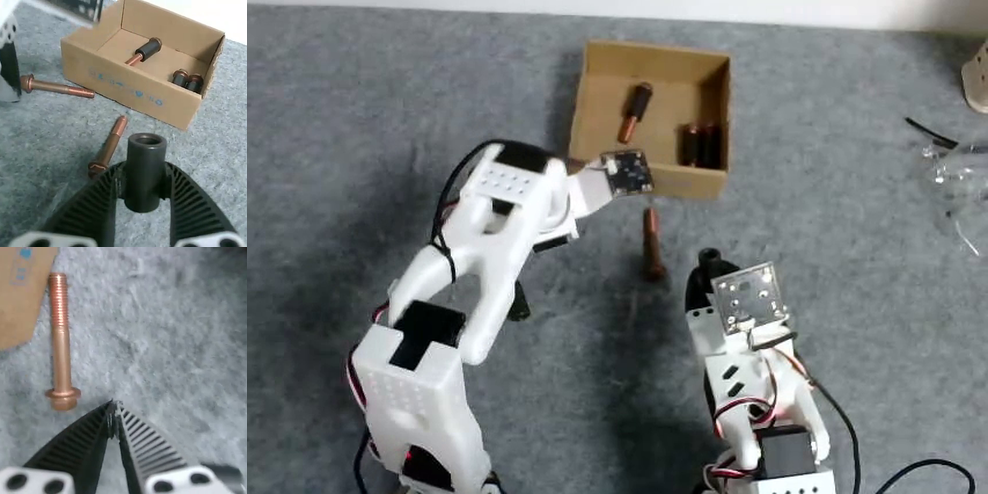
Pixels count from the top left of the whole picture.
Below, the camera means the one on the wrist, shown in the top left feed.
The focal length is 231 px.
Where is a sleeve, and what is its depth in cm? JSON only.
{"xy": [146, 154], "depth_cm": 11.2}
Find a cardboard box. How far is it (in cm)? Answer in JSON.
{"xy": [140, 95], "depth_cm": 24.0}
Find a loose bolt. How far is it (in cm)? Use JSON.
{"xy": [107, 146], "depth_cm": 21.2}
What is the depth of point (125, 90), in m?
0.242
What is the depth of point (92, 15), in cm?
12.1
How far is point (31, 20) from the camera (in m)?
0.328
